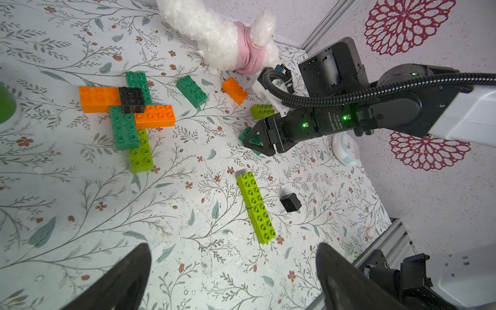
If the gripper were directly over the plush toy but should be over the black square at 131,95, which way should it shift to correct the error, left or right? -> left
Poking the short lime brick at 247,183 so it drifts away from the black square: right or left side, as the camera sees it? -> left
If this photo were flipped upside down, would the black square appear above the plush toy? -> yes
